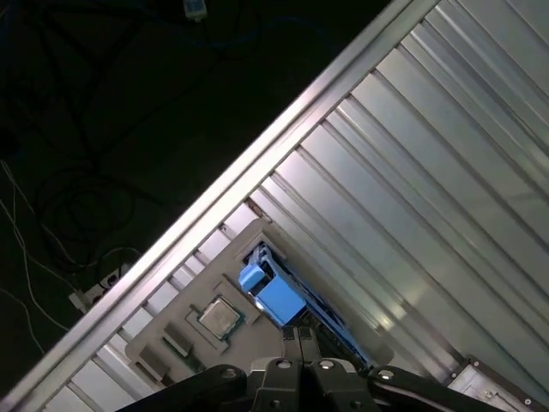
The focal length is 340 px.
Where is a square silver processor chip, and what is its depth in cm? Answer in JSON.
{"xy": [220, 318], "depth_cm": 35.0}
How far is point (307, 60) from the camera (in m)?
1.20
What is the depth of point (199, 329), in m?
0.35
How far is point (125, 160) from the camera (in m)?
1.18
